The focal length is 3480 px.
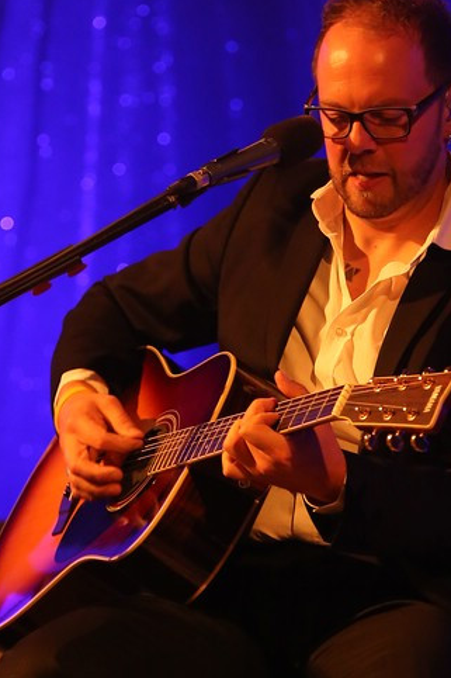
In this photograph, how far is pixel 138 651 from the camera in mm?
5043

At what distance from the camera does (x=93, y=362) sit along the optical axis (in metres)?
6.03

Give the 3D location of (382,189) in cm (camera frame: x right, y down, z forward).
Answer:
(25, -24, 558)

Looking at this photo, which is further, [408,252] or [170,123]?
[170,123]

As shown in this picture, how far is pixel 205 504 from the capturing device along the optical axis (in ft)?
17.3

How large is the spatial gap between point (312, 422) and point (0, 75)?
13.9 feet

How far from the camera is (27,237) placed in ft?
28.9

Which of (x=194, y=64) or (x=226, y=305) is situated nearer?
(x=226, y=305)

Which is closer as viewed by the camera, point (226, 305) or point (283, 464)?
point (283, 464)

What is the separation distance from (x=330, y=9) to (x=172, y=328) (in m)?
0.69

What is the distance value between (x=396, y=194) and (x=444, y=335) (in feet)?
1.22

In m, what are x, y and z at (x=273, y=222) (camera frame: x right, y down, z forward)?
(0.08, -0.20, 6.00)

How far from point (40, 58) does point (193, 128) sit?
0.55 meters

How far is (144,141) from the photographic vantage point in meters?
8.59

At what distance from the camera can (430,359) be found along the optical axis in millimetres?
5251

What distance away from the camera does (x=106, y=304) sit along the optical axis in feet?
20.4

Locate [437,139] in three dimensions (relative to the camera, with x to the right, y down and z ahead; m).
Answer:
(0.34, -0.32, 5.66)

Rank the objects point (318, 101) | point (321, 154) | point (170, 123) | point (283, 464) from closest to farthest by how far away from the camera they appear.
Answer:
point (283, 464)
point (318, 101)
point (321, 154)
point (170, 123)

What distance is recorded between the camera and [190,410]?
18.3ft

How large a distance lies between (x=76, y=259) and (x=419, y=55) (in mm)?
773

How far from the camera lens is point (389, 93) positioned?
5.51 m

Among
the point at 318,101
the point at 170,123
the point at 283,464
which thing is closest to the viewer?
the point at 283,464

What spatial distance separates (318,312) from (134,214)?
2.33 ft
